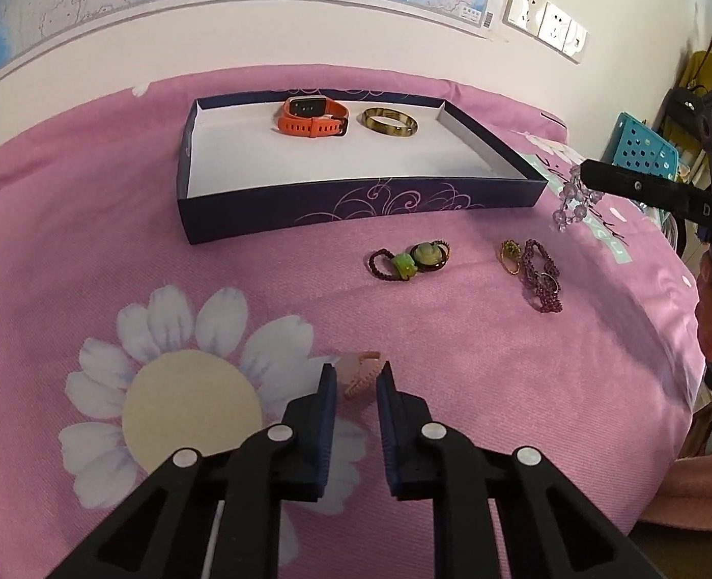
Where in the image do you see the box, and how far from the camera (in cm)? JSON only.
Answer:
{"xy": [351, 202], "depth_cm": 18.6}

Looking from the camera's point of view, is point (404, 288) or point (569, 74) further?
point (569, 74)

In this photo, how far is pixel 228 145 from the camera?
0.761 ft

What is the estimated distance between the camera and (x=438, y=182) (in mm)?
196

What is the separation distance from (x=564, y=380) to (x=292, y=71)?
1.341 feet

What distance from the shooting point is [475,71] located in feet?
1.295

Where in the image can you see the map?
(96, 9)

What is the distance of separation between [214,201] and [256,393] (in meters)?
0.099

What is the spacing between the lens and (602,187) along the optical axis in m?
0.140

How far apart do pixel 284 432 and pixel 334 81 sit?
15.62 inches

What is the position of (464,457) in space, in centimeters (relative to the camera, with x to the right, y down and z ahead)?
(2.7, 4.1, 6.6)

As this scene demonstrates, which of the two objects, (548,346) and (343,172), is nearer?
(548,346)

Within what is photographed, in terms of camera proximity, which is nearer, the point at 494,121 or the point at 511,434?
the point at 511,434

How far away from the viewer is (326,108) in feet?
0.944

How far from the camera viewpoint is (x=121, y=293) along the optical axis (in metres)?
0.134

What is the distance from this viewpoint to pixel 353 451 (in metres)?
0.111

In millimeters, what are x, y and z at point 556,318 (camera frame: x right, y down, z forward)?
(132, 19, 176)

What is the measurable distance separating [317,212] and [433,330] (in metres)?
0.095

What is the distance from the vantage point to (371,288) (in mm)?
165

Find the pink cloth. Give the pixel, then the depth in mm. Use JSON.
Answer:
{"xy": [96, 248], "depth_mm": 148}
